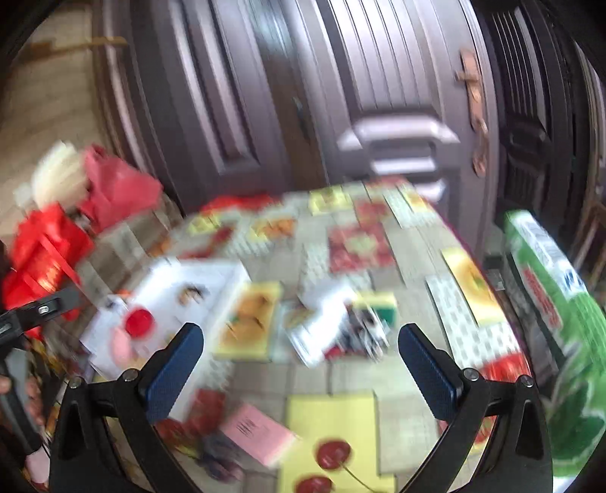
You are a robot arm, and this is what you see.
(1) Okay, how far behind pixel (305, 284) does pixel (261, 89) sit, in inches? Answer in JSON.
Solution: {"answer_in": 12.0}
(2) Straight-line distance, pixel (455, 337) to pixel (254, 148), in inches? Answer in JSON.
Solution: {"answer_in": 36.7}
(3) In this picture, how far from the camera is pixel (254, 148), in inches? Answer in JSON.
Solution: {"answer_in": 34.8}
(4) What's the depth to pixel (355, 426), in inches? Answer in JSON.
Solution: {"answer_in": 7.9}
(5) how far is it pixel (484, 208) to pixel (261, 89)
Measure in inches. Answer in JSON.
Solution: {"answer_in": 43.2}
